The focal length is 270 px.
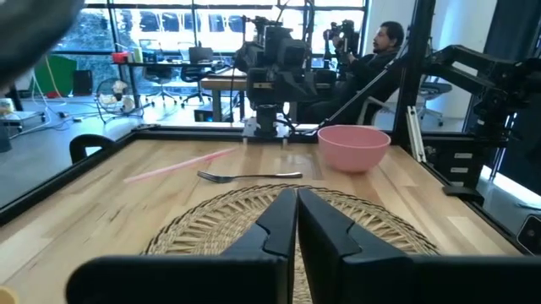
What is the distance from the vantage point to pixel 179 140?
0.75 meters

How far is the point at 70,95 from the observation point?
13.464 ft

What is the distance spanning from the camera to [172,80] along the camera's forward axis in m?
3.87

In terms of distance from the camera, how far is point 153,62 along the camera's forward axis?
3686 millimetres

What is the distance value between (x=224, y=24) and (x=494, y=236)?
13.678ft

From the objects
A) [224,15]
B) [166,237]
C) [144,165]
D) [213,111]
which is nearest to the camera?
[166,237]

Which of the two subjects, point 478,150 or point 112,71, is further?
point 112,71

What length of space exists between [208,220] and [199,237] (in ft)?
0.13

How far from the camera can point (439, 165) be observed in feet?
2.43

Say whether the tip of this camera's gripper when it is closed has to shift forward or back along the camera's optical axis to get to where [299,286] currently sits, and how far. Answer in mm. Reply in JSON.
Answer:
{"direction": "forward", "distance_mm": 191}

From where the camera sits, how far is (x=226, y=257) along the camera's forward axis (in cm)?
3.6

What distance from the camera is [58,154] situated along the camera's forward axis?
2.61m

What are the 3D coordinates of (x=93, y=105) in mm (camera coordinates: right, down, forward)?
(-2656, -743, 4029)

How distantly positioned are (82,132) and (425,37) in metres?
3.68

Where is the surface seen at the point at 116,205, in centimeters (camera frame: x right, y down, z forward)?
(-26.0, 8.4, 45.4)

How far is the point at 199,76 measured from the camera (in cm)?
368.0

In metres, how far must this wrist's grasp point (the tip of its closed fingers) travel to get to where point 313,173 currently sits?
0.47

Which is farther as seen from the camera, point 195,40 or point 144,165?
point 195,40

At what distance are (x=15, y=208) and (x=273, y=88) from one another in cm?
46.9

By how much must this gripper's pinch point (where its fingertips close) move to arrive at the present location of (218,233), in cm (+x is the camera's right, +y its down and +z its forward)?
(-8.6, 9.1, 27.5)

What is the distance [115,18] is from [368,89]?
446.1cm

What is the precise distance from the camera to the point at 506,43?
7.143 ft

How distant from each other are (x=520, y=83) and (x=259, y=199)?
684mm

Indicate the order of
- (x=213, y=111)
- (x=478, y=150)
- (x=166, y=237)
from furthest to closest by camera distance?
(x=213, y=111) > (x=478, y=150) > (x=166, y=237)

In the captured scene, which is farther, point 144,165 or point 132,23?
point 132,23

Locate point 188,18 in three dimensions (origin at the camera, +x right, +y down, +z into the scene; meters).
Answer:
(-1.189, -1.955, 3.879)

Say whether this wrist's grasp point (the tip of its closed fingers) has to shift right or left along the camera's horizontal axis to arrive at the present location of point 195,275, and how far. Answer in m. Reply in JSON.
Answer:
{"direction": "left", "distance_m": 0.020}
